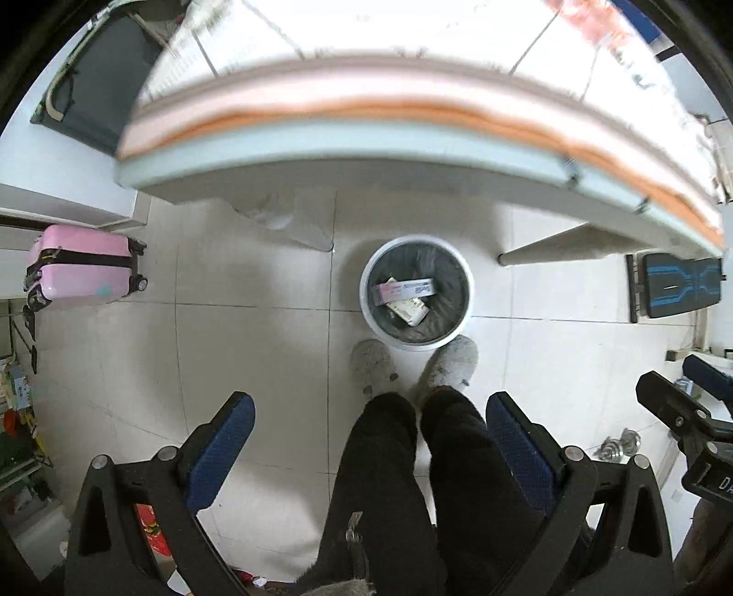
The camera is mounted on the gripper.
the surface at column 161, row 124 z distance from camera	4.2in
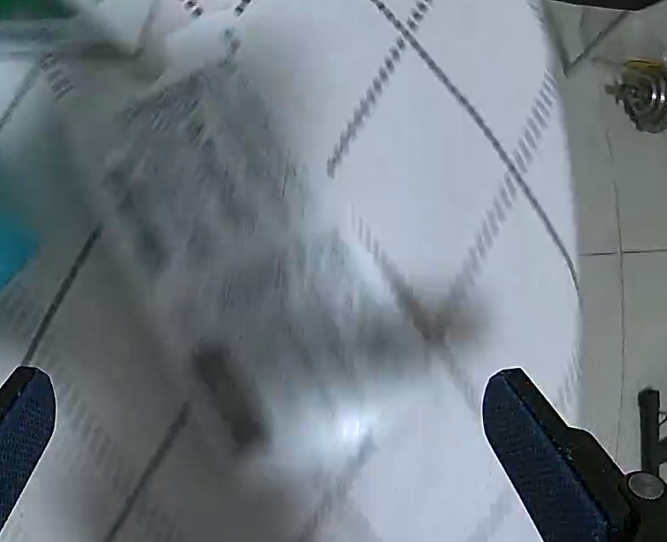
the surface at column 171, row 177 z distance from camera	6.1in
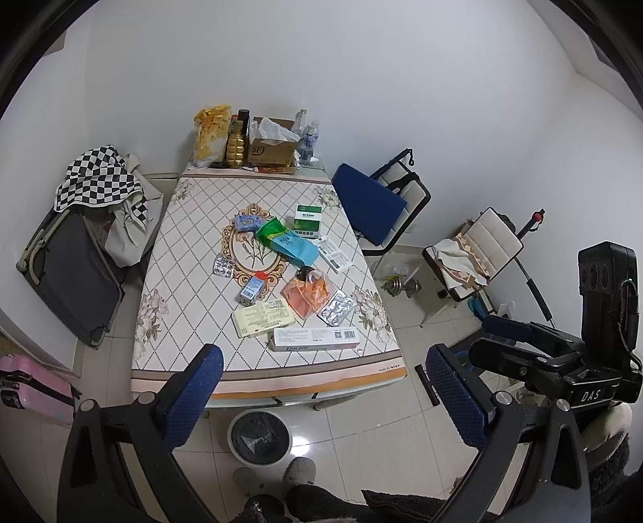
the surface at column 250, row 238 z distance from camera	25.9in
